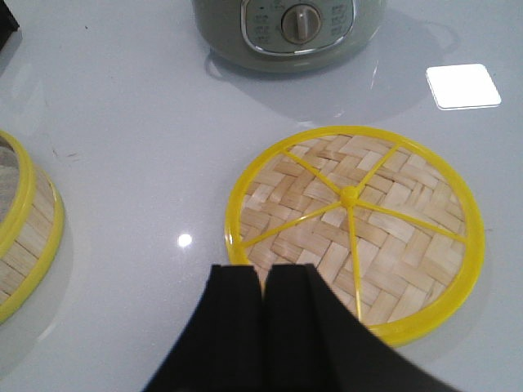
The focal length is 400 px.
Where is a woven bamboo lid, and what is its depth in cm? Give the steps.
Pixel: (358, 202)
Opposite edges: (248, 167), (476, 279)
Apparent size = √((476 - 248)² + (279 - 167)²) = 254 px
Real size ≈ 21.5 cm
Depth = focal length · real size / apparent size = 400 · 21.5 / 254 = 33.9 cm
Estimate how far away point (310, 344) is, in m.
0.085
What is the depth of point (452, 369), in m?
0.292
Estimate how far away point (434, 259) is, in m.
0.317
